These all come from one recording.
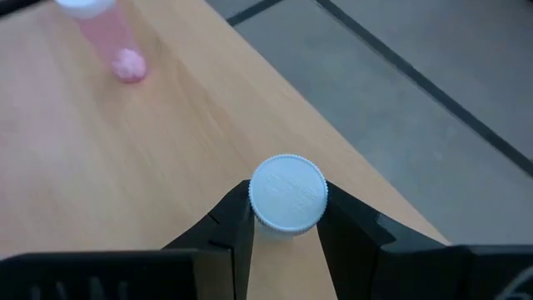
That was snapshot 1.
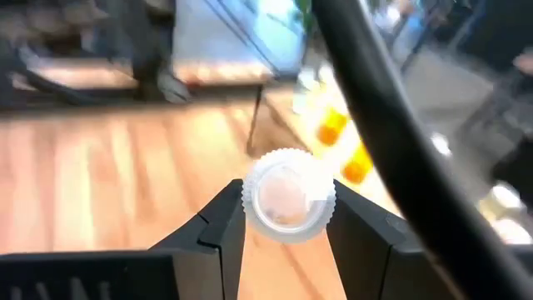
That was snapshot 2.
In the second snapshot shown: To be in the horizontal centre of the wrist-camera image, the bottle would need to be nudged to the left.
